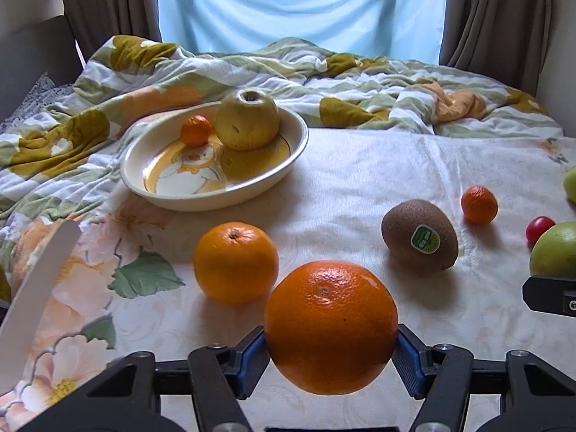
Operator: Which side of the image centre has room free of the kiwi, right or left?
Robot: Left.
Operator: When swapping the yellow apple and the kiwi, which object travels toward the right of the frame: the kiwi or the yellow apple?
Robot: The yellow apple.
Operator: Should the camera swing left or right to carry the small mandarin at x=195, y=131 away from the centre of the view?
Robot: Right.
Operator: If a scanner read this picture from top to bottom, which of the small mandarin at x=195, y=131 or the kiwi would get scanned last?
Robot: The kiwi.
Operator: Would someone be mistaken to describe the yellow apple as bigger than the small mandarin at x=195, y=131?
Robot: No.
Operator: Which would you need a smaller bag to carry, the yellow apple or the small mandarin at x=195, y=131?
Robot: The small mandarin.
